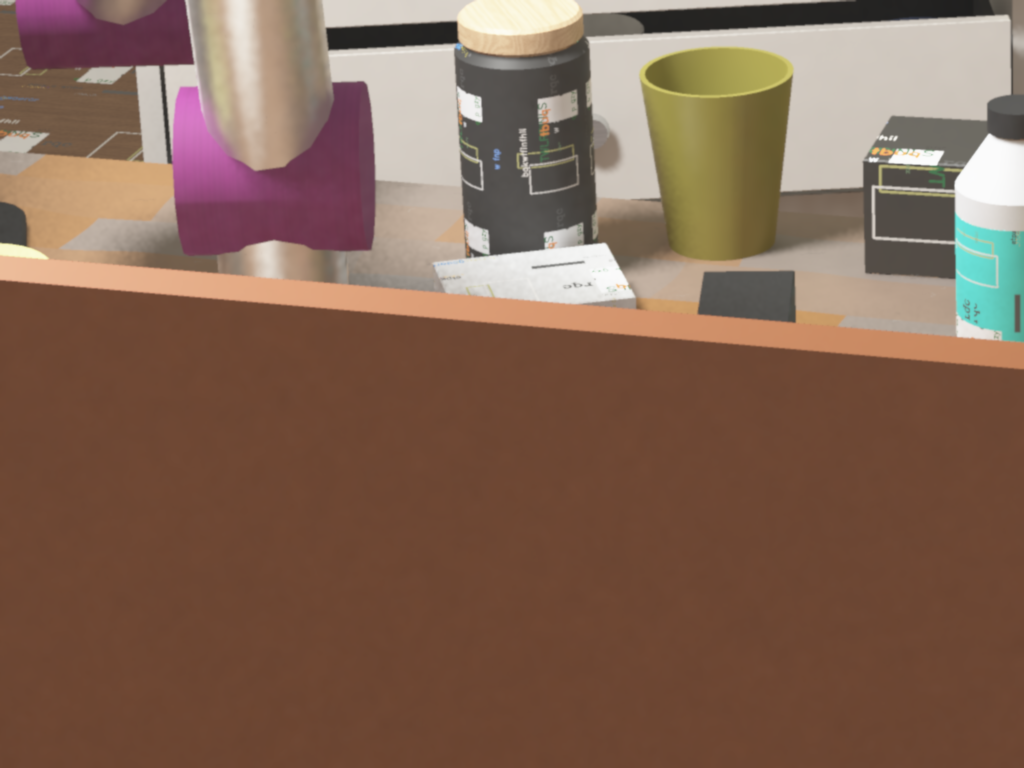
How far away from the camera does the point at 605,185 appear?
3408 mm

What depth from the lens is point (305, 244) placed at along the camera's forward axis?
2.17 meters

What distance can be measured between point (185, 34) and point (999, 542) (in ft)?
3.29

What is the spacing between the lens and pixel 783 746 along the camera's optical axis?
1400 mm

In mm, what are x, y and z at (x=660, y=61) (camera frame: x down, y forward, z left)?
(-174, 2399, -80)

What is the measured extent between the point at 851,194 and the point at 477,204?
1.16 m

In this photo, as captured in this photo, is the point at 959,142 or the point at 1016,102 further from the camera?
the point at 959,142

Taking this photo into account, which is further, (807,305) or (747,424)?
(807,305)

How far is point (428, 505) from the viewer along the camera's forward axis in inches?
55.48

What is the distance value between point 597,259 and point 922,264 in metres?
0.17

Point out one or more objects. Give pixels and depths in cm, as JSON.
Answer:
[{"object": "cup", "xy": [718, 147], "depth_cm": 235.2}]

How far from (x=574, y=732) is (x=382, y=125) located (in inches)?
78.30

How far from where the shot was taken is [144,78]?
343.1 cm

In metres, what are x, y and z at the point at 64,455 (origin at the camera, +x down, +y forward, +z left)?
(0.023, 1.448, 0.146)

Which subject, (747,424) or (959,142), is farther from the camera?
(959,142)

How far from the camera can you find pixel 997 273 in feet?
7.21

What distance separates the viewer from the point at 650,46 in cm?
336.4

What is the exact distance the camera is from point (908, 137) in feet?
7.75
